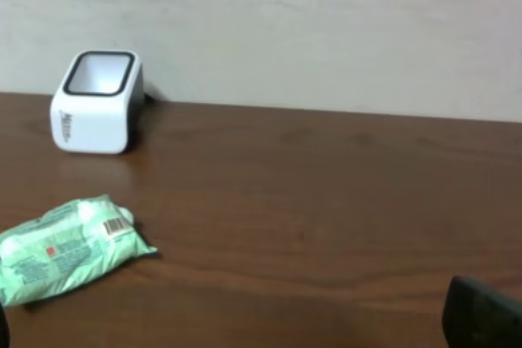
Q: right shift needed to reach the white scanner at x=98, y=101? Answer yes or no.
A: no
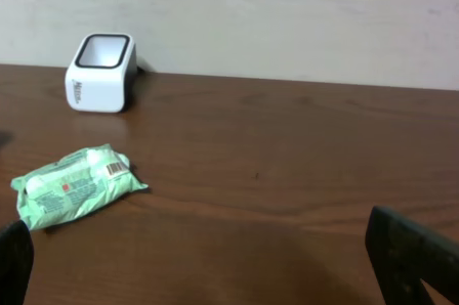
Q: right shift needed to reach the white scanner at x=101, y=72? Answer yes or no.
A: no
